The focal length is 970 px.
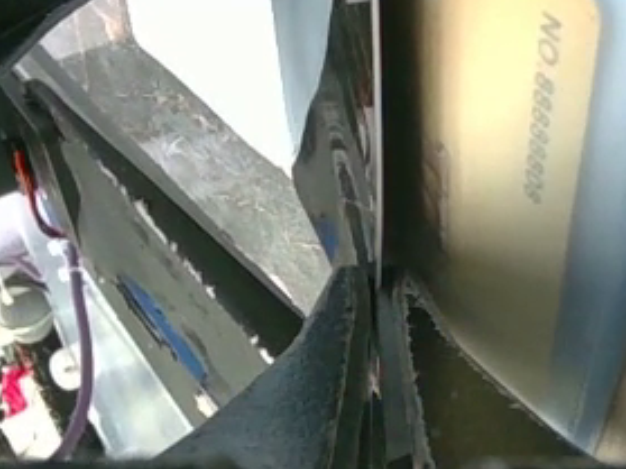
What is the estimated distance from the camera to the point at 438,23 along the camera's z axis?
0.360 feet

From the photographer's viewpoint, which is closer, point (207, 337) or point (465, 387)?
point (465, 387)

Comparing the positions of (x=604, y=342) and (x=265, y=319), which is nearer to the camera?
(x=604, y=342)

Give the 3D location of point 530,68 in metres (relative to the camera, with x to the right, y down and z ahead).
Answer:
(0.023, -0.017, 0.097)

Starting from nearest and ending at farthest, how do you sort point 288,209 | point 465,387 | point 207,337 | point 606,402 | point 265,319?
1. point 465,387
2. point 606,402
3. point 288,209
4. point 265,319
5. point 207,337

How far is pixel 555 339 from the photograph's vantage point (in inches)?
4.55

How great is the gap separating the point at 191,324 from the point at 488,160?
0.264 meters

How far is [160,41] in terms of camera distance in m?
0.192

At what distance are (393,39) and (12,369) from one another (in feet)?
4.966

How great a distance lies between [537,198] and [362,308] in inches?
1.08

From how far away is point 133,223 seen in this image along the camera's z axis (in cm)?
39.2

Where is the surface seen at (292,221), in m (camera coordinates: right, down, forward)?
(-0.004, -0.003, 0.213)

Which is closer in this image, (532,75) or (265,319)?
(532,75)

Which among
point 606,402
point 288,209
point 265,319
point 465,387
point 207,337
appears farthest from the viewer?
point 207,337

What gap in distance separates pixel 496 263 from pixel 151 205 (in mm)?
247

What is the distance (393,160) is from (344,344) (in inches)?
1.40

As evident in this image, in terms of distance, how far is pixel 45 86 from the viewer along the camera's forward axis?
44.3cm

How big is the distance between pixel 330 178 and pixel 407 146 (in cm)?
2.4

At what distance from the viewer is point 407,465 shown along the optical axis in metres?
0.077

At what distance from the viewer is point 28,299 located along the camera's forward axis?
36.64 inches

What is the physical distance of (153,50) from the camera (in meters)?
0.196

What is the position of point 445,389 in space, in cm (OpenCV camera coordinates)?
(1.3, 1.5, 9.3)

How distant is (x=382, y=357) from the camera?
0.107 m
